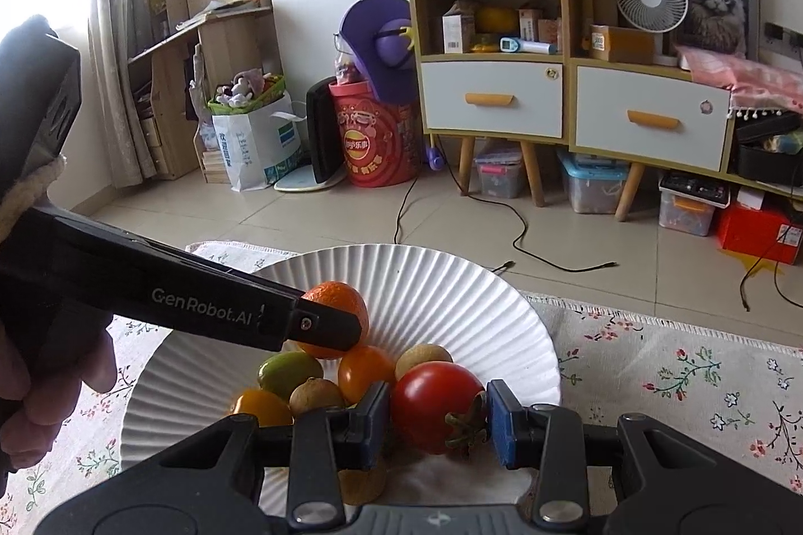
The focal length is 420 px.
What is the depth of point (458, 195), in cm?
115.6
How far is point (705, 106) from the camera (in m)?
0.69
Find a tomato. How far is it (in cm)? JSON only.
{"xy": [435, 389], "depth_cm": 13.6}
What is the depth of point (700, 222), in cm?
88.0
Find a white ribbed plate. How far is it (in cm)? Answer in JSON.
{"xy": [423, 296], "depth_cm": 23.1}
